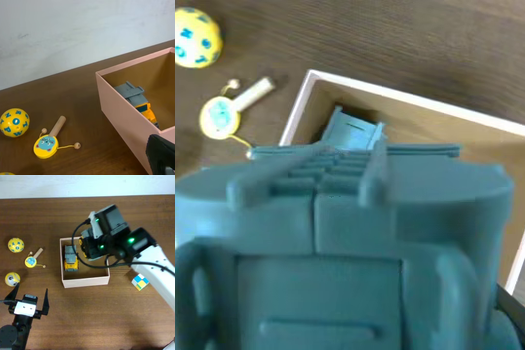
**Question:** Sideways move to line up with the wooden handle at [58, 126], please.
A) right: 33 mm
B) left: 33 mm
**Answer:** B

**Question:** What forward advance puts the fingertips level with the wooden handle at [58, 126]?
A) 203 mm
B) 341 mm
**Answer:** A

